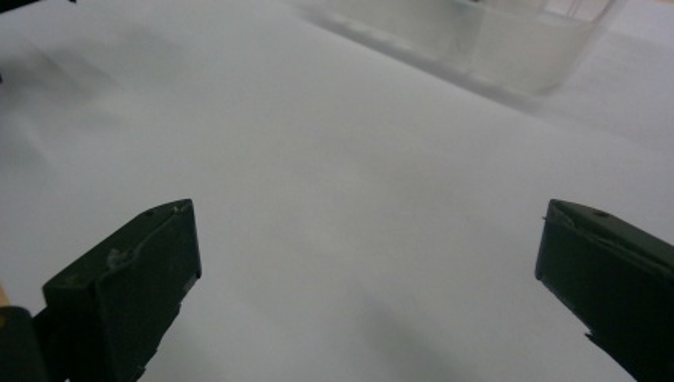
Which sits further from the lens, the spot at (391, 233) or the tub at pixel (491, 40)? the tub at pixel (491, 40)
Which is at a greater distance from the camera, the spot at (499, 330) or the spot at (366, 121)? the spot at (366, 121)
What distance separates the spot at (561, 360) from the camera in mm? 144 millimetres
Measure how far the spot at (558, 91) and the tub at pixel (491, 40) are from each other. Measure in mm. 63 millimetres
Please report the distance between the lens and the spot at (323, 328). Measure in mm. 159 millimetres
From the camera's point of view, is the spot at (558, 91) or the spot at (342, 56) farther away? the spot at (342, 56)
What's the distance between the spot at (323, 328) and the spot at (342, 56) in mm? 219 millimetres
